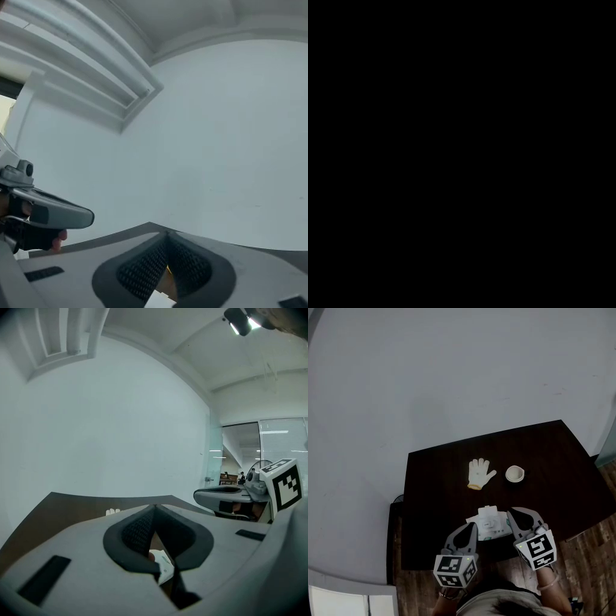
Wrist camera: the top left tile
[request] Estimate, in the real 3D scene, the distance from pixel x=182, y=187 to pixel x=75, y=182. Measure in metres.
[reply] 0.994 metres
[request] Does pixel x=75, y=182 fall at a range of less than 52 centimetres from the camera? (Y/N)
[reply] N
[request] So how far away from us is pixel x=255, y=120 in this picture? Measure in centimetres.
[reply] 64.7 centimetres
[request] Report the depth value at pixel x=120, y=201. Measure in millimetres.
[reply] 1189 millimetres
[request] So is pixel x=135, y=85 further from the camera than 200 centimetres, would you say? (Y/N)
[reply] N
